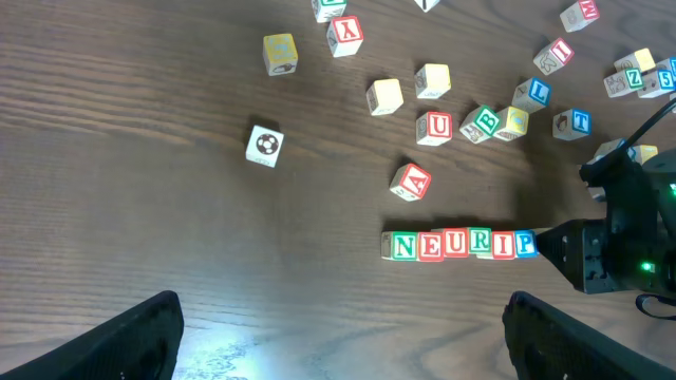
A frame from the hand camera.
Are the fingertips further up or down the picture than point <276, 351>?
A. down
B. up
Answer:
B
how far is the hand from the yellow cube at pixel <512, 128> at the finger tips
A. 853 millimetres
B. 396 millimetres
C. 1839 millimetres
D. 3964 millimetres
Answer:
B
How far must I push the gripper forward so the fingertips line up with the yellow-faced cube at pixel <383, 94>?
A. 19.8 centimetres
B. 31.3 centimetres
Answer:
B
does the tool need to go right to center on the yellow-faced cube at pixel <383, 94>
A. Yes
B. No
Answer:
A
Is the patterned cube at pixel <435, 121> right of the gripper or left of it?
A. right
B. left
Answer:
A
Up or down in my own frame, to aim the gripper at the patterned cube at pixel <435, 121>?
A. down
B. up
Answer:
A
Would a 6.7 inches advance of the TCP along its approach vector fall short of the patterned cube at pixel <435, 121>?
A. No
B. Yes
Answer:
B
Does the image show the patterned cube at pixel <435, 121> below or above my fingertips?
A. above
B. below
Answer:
A
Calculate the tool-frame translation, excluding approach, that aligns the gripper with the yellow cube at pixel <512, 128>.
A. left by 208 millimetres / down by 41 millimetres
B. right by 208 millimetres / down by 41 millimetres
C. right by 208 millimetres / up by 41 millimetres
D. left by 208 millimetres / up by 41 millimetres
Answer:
B
